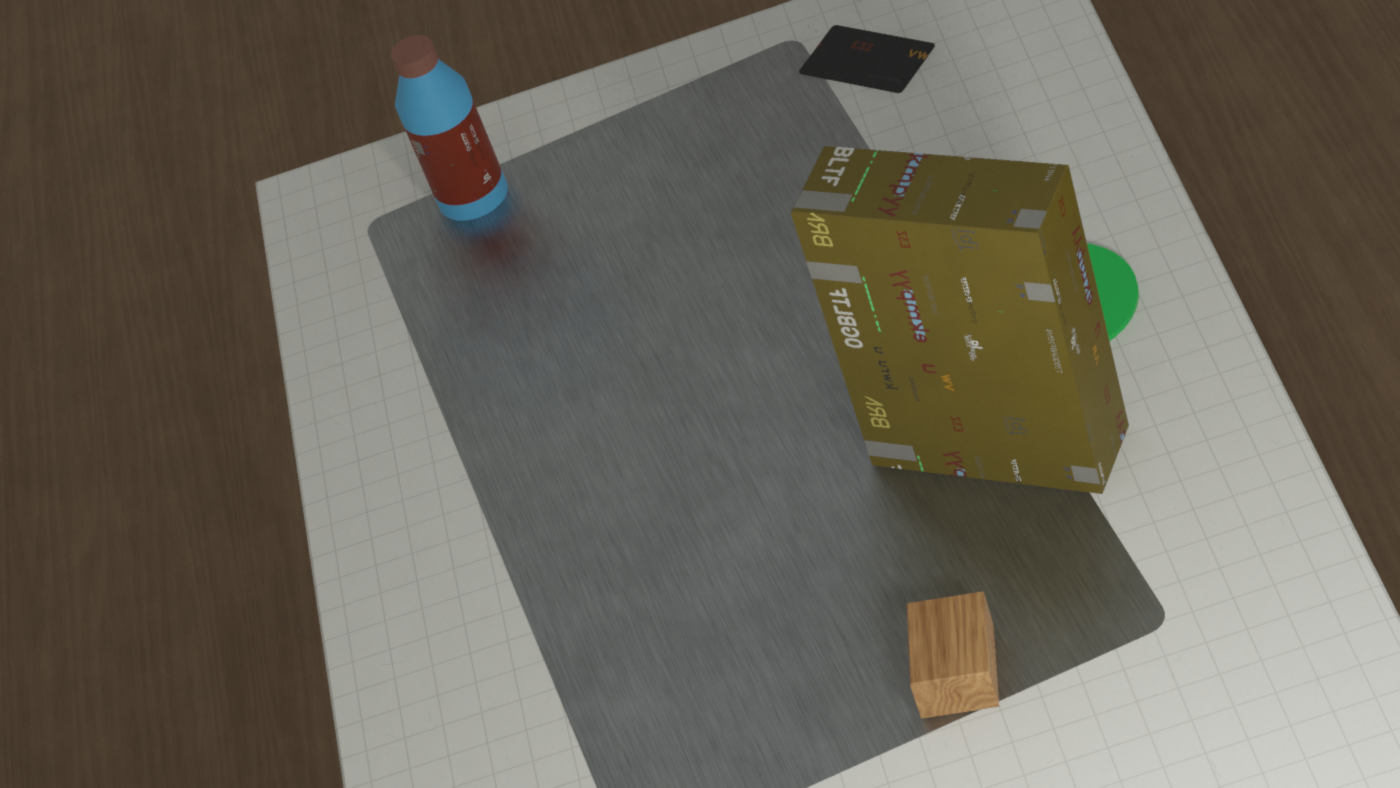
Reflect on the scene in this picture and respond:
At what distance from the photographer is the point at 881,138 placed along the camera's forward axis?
2.11 m

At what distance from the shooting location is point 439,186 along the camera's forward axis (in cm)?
214.6

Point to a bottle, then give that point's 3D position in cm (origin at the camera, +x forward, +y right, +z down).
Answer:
(446, 132), at (210.7, -17.5, -18.1)

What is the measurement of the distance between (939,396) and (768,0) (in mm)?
1518

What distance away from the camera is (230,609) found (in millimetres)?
2857

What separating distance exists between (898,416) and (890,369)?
43mm

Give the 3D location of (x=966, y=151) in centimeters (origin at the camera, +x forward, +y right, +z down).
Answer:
(208.0, 18.2, -16.5)

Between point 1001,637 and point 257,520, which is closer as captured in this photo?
point 1001,637

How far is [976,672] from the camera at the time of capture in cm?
172.6

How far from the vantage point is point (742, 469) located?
1.93 metres

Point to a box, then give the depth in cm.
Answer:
(964, 315), 175.9 cm

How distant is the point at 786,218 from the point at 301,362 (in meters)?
0.35

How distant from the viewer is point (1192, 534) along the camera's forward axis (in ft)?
5.90

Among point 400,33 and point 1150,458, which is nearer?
point 1150,458

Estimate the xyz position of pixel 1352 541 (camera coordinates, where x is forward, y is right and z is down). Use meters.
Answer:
(1.764, 0.378, 0.085)

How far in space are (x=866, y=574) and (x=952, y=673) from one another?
12.9cm

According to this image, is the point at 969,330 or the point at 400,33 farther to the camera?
the point at 400,33

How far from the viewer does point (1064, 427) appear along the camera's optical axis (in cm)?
180.2

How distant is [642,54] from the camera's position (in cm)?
224.4
